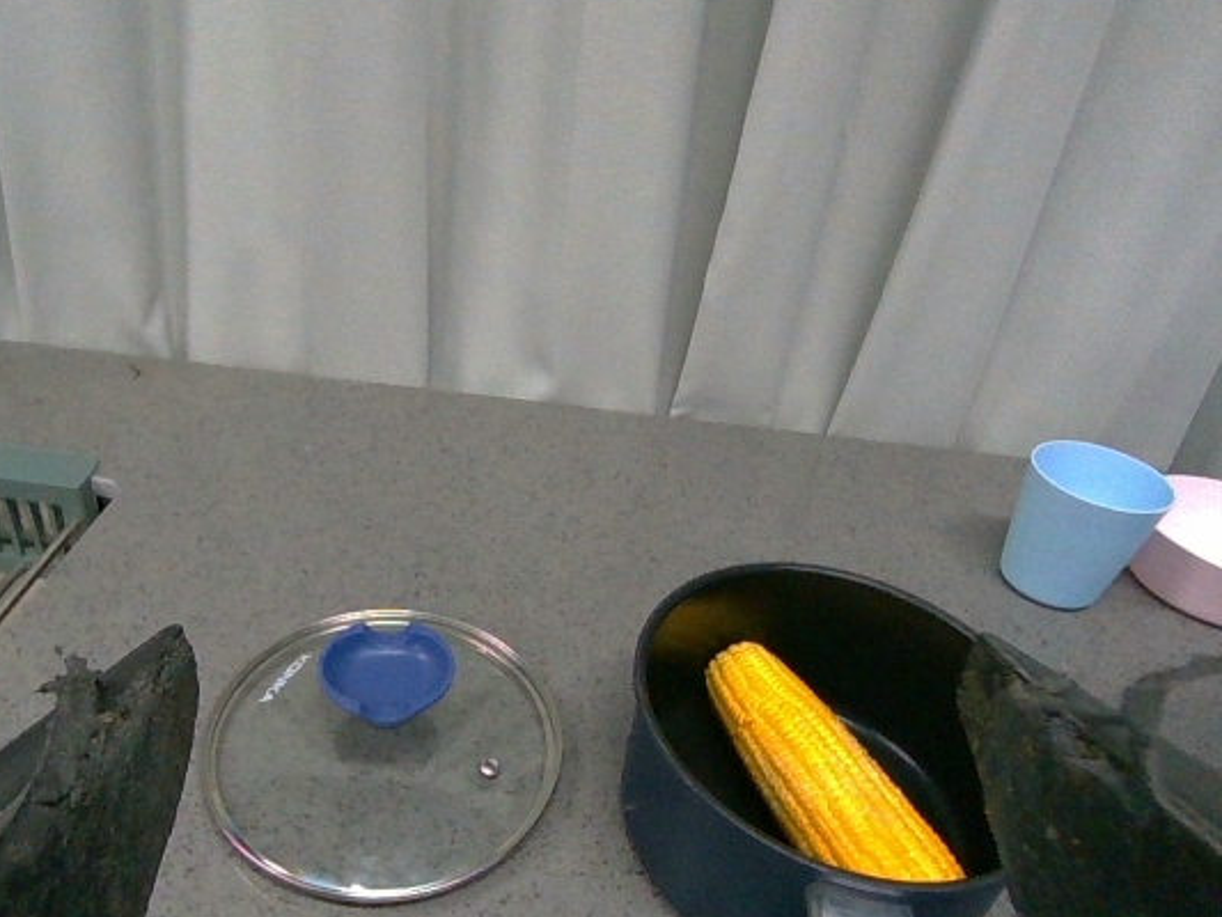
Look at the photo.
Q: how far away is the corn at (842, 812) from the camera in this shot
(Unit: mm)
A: 350 mm.
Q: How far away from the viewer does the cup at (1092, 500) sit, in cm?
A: 51.2 cm.
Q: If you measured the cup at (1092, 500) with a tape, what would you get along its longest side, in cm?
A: 10.6 cm.
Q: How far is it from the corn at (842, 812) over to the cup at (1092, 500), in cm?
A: 28.7 cm.
